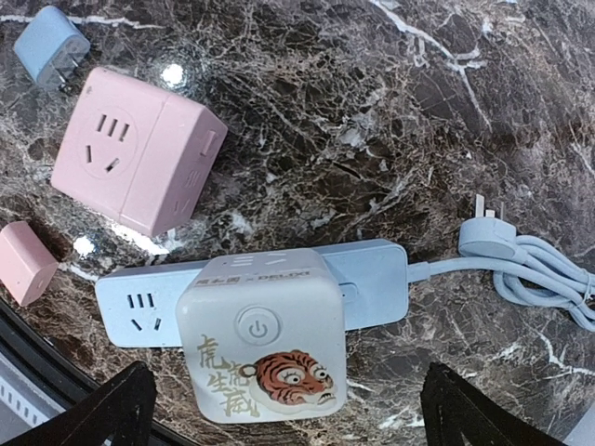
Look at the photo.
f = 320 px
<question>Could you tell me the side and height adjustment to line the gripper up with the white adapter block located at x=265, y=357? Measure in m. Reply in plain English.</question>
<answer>0.008 m left and 0.004 m up, then it's aligned.</answer>
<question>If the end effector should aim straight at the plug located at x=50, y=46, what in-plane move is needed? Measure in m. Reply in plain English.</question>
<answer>Roughly 0.147 m left and 0.126 m up.</answer>
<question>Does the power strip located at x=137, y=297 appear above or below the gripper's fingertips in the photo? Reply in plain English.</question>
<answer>In the photo, the power strip located at x=137, y=297 is above the gripper's fingertips.</answer>
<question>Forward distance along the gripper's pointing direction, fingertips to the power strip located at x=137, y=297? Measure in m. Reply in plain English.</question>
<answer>Around 0.062 m to go.</answer>
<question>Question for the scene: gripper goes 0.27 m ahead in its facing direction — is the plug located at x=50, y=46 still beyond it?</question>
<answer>No</answer>
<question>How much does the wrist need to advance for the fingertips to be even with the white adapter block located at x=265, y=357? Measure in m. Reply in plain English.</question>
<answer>The white adapter block located at x=265, y=357 is 0.009 m ahead.</answer>
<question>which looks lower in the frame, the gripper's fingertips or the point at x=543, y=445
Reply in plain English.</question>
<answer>The point at x=543, y=445 is lower in the frame.</answer>
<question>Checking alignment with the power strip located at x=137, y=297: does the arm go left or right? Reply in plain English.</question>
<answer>Left for the power strip located at x=137, y=297.</answer>
